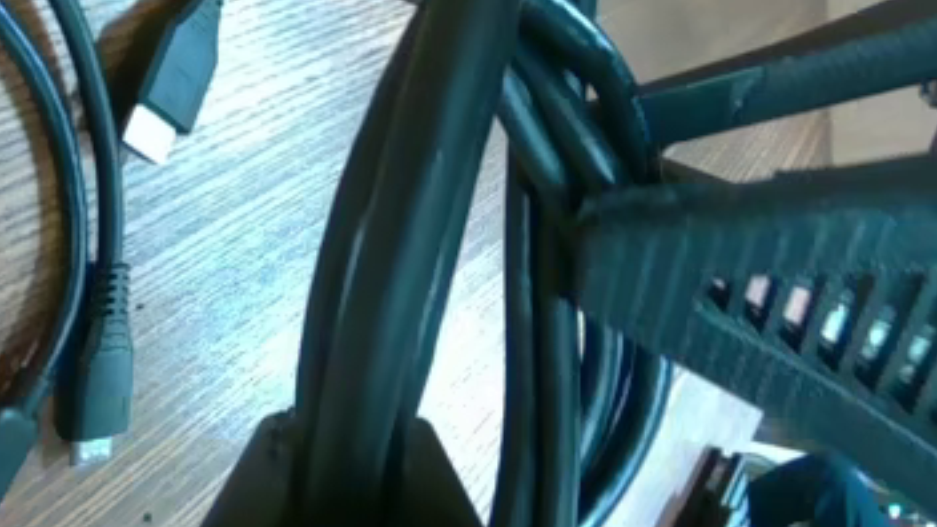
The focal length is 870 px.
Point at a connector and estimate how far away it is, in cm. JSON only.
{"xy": [94, 400], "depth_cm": 18.8}
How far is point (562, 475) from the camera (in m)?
0.118
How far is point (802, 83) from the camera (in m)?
0.128
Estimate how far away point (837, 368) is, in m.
0.110
